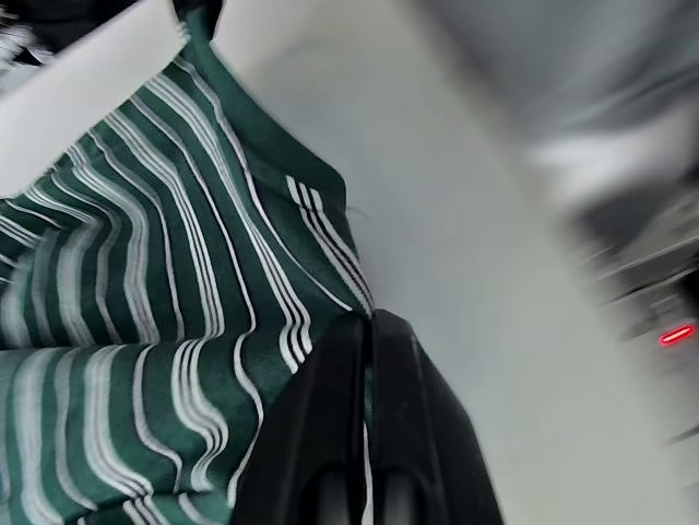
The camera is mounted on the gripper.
In camera coordinates, the spot at pixel (51, 294) has a depth of 8 inches.
The range from the camera to the spot at pixel (119, 293) is 7 inches.
The spot at pixel (97, 197) has a depth from the camera of 8 inches.
